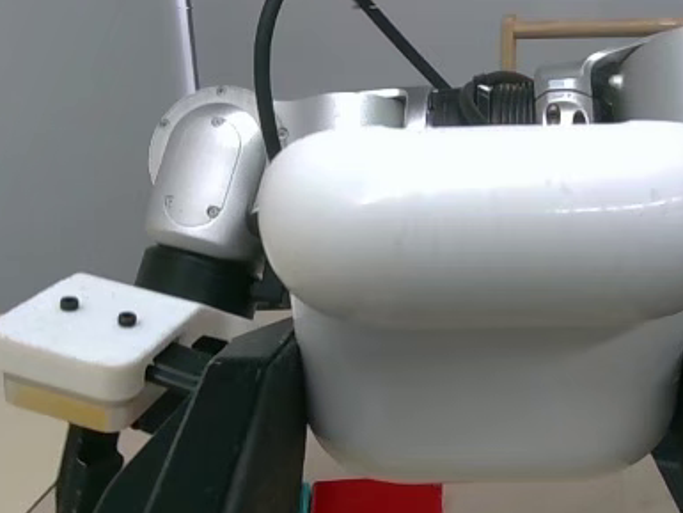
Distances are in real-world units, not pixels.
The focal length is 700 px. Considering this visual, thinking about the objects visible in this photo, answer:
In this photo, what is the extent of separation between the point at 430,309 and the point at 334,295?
0.010 metres

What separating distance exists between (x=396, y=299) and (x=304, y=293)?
0.036ft

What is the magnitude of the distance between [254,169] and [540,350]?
8.72 inches

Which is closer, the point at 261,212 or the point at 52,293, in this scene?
the point at 261,212

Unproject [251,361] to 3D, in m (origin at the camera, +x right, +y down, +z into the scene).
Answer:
(-0.011, 0.013, 0.085)

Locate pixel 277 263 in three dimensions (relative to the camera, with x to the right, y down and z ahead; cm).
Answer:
(-0.7, 0.1, 8.0)

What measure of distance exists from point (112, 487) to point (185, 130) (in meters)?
0.245

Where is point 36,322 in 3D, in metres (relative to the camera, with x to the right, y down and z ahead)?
(-0.091, 0.020, 0.219)

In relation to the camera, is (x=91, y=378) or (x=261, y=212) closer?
(x=261, y=212)

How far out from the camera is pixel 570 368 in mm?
82

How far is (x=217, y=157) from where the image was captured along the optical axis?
0.287m

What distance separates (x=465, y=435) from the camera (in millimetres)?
89

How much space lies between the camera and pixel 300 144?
81 mm

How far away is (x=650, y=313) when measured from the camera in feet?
0.239

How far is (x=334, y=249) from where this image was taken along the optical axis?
0.242ft

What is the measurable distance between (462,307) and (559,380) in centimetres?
2.0

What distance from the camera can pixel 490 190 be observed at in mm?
72

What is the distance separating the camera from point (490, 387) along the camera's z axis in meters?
0.086

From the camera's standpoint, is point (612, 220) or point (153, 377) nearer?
point (612, 220)

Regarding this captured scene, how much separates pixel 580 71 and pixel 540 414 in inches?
8.84

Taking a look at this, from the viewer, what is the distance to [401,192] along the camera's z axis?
7.3cm
